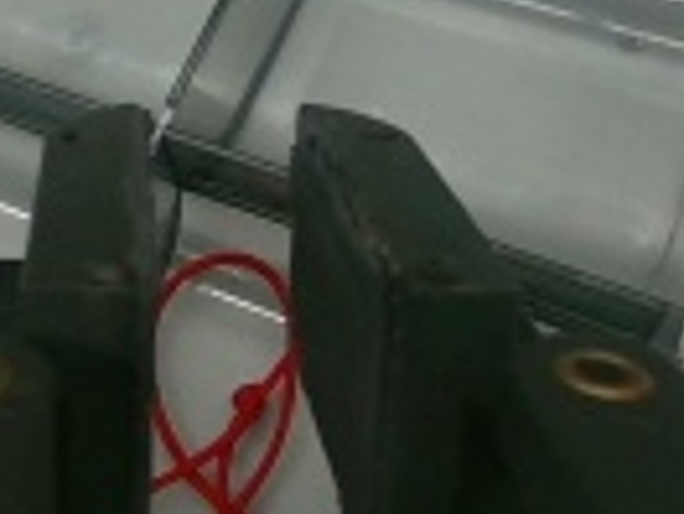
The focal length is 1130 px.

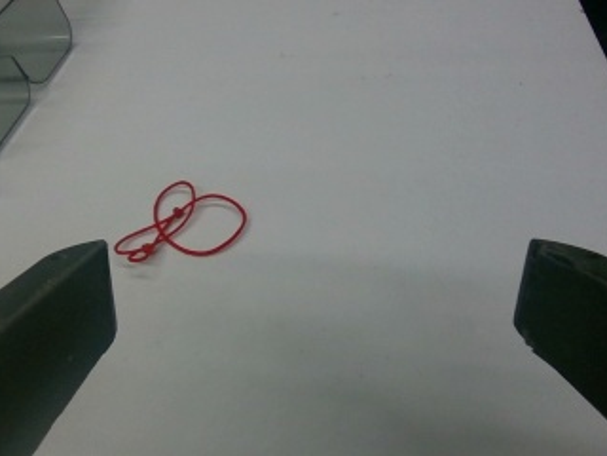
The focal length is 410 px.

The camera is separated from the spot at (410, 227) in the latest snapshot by 16.8 cm.
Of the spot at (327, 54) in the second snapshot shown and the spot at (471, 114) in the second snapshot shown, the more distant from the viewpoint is the spot at (327, 54) in the second snapshot shown.
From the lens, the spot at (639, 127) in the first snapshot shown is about 15.8 cm away.
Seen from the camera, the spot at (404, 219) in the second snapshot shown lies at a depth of 17.1 cm.
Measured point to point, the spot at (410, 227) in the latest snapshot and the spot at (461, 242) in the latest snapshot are 2.0 cm apart.
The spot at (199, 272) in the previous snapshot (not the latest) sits 15.3 cm from the camera.
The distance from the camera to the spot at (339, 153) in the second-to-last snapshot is 9.5 cm.
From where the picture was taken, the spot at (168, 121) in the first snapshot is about 13.5 cm away.
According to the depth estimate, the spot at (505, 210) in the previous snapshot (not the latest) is 15.5 cm from the camera.
